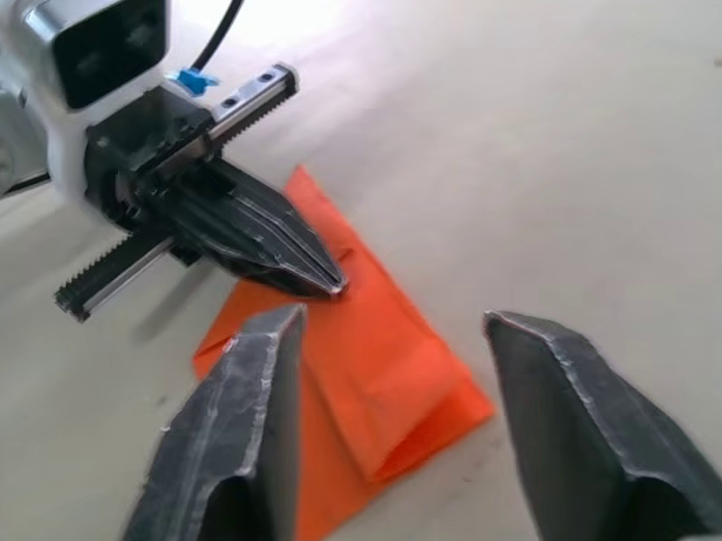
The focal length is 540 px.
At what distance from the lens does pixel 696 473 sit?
6.1cm

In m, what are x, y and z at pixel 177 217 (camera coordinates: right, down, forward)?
(-0.064, -0.019, 0.187)

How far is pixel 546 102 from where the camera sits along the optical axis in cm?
19.9

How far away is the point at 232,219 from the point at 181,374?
0.221 feet

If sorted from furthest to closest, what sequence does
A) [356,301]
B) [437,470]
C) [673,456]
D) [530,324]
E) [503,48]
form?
[503,48] > [356,301] > [437,470] > [530,324] > [673,456]

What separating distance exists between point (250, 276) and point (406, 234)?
0.189ft

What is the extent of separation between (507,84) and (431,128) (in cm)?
3.5

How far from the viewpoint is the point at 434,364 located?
15.6cm

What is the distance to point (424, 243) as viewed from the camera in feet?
0.61

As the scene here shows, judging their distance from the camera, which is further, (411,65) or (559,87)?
(411,65)

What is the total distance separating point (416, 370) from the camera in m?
0.16

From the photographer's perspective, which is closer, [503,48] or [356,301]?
[356,301]

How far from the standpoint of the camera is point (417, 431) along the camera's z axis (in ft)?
0.48

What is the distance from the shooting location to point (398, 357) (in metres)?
0.16

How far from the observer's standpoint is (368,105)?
252 millimetres

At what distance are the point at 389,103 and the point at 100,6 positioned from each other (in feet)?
0.43

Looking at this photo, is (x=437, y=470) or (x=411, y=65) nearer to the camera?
(x=437, y=470)

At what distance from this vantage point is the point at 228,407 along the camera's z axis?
6.7 cm

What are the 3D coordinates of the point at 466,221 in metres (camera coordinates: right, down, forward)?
(0.036, -0.017, 0.185)

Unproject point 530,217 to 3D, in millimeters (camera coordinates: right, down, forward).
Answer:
(55, -17, 174)

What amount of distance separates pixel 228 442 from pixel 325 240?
148 mm

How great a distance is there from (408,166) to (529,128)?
48 millimetres

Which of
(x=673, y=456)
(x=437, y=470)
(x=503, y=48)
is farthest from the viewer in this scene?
(x=503, y=48)
